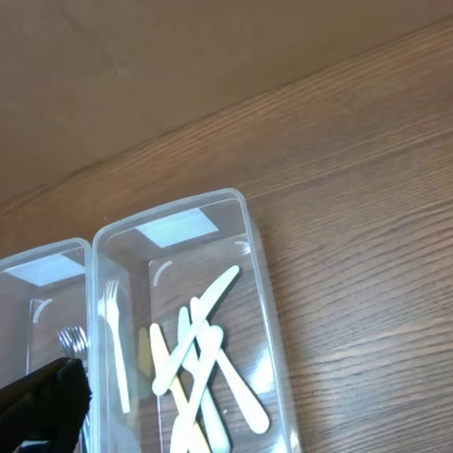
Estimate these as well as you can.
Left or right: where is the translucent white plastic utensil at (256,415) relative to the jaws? left
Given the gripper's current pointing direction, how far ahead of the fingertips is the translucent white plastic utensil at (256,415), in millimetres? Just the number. 239
